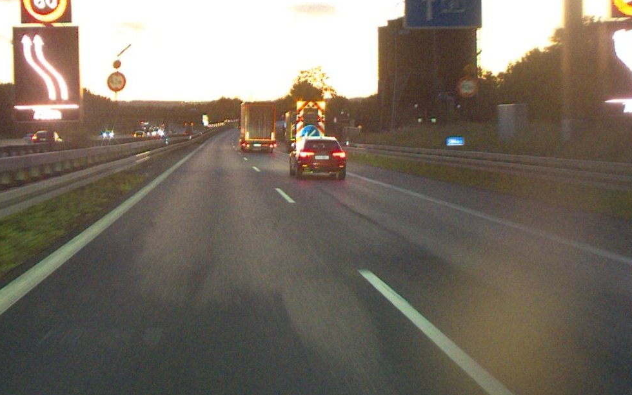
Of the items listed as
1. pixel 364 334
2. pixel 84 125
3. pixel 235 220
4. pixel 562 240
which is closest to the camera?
pixel 364 334

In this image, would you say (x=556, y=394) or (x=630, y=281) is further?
(x=630, y=281)

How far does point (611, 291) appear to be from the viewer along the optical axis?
1080cm

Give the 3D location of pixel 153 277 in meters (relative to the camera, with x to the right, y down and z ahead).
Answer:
(-1.79, 0.83, 11.38)

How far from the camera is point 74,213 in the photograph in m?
18.5

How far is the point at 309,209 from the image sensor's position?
2183 centimetres

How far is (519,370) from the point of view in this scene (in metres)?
7.16

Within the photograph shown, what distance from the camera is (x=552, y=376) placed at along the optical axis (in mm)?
6902

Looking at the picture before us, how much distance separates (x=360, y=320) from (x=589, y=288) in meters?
3.29

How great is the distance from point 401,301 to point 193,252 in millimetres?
4663

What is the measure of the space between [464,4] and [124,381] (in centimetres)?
3477

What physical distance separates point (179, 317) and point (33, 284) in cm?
242

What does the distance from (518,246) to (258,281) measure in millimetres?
5283

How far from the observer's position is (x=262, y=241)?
50.3 ft

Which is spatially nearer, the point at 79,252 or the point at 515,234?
the point at 79,252

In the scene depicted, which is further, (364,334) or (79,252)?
(79,252)

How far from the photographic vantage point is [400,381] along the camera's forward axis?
6625 millimetres

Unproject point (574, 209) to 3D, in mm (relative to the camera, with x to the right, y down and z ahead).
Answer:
(5550, 229, 22863)

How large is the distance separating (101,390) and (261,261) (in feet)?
21.7

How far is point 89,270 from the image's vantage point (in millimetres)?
11824

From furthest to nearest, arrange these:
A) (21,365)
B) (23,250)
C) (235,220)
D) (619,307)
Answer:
(235,220) → (23,250) → (619,307) → (21,365)

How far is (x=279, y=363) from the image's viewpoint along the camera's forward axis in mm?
7142

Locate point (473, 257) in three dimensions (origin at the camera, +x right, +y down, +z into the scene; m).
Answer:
(2.02, 0.73, 13.63)
